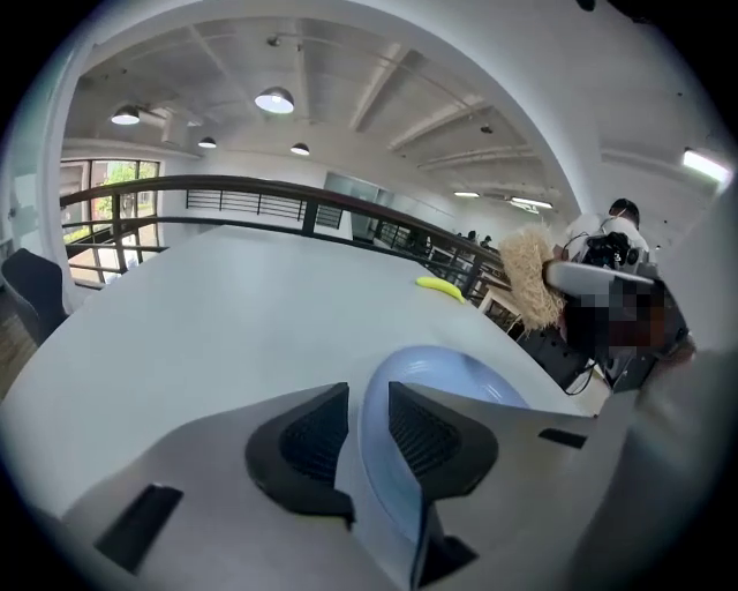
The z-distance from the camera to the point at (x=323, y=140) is 439.6 centimetres.
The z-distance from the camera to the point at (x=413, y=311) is 42.3 centimetres.
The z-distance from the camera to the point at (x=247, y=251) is 45.7 centimetres.
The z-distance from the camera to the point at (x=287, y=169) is 476.9 centimetres.
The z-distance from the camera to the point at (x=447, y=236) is 108.2 centimetres.
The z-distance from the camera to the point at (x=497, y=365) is 31.2 centimetres.
